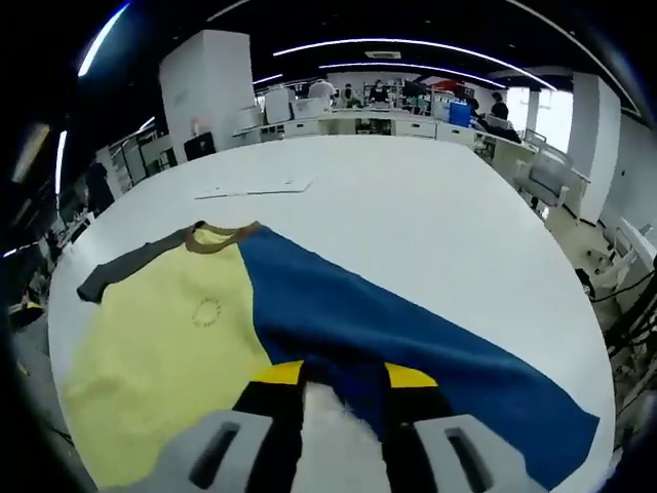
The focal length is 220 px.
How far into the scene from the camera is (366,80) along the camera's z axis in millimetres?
4144

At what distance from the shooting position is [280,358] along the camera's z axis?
142mm

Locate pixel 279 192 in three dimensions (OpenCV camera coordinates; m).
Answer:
(-0.110, -0.133, 0.377)

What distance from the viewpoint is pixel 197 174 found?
0.641 metres

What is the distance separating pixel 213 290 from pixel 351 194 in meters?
0.252

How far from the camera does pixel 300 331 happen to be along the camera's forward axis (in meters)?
0.148

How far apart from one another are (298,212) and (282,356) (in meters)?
0.222

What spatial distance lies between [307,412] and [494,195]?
45.8cm

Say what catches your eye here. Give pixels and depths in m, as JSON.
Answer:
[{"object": "blue sleeve", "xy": [411, 339], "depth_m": 0.139}]

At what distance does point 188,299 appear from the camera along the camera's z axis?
190 millimetres

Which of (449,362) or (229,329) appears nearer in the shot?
(449,362)

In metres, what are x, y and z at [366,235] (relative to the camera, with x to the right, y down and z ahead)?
(0.033, -0.033, 0.255)

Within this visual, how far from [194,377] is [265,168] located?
522mm

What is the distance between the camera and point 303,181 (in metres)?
0.408

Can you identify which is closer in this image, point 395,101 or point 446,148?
point 446,148

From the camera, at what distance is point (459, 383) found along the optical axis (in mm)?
115

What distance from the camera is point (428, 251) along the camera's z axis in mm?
227

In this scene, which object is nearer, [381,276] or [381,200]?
[381,276]
